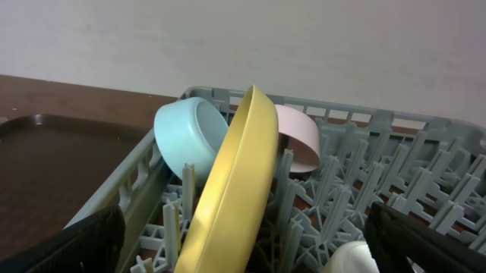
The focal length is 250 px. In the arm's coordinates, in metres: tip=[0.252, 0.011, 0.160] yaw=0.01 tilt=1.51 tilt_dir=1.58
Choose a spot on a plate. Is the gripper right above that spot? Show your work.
Plate: at (236, 189)
Spot straight below the gripper: (236, 258)
Error right in the image ≈ -0.002 m
Error up in the image ≈ 0.021 m
Image right, in the arm's axes = (cos(yaw), sin(yaw)) = (cos(0.01), sin(0.01)) = (1.000, 0.010)
Image up, in the arm's axes = (-sin(yaw), cos(yaw)) = (-0.010, 1.000)
Move = error right × image right + error up × image up = -0.002 × (1.000, 0.010) + 0.021 × (-0.010, 1.000) = (-0.002, 0.021) m
Goal = tip + move = (0.252, 0.011) + (-0.002, 0.021) = (0.250, 0.032) m
Length of the move = √((-0.002)² + 0.021²) = 0.021 m
Lined up (within 0.02 m)? 0.021 ≥ 0.02, so no
